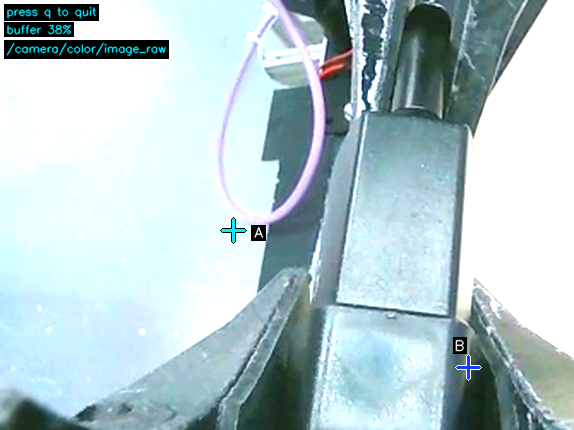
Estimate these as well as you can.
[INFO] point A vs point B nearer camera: point B
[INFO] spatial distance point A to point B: 44.9 centimetres
